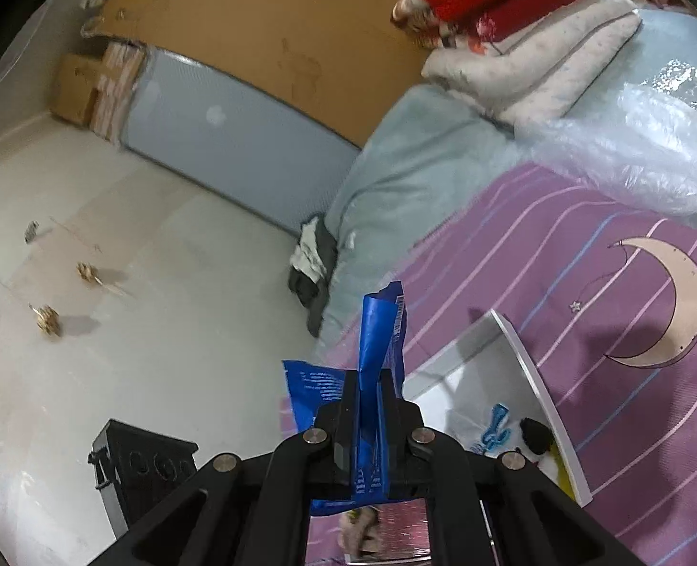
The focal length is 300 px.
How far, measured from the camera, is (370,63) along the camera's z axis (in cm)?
73.7

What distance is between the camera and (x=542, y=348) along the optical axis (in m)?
0.211

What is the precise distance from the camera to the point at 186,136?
0.879m

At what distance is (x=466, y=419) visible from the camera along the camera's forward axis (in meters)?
0.248

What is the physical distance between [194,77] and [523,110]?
3.319 feet

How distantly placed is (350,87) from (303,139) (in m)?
0.242

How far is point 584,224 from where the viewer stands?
20.2 centimetres

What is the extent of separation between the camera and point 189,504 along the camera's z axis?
1.87 inches

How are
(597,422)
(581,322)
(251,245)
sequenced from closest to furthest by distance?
(597,422)
(581,322)
(251,245)

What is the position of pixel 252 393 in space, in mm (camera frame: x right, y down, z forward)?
(-229, 256, 631)

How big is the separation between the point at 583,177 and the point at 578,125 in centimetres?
11.5

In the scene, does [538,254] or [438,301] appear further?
[438,301]

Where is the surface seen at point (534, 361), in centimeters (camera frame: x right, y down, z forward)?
(16.3, 6.7, 21.4)

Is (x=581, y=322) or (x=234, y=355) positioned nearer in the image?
(x=581, y=322)

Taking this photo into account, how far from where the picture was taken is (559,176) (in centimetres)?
26.9

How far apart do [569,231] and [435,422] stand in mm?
238

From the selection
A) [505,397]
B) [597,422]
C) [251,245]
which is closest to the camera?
[597,422]

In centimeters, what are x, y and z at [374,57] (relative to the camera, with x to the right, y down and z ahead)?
(6.9, -71.7, 72.3)

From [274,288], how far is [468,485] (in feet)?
2.964

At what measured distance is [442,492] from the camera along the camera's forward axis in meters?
0.050

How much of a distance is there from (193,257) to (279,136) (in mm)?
496

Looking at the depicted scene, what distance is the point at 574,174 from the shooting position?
25.0 cm

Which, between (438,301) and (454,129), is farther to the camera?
(454,129)
